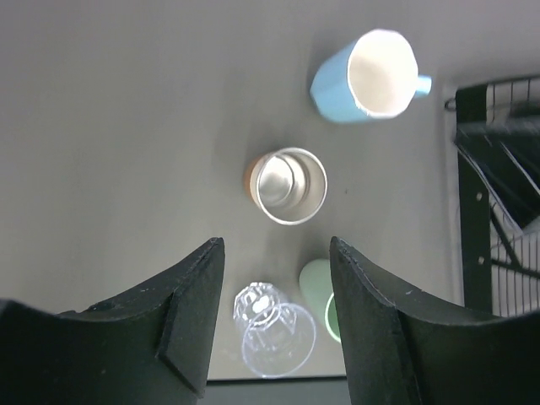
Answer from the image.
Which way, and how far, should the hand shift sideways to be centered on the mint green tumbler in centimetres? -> 4.7 centimetres to the right
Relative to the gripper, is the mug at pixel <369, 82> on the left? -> No
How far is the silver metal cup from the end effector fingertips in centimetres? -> 27.1 centimetres
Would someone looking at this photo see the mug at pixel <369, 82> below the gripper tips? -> No
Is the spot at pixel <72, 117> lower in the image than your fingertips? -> No
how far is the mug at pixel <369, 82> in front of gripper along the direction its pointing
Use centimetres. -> 21.9 centimetres
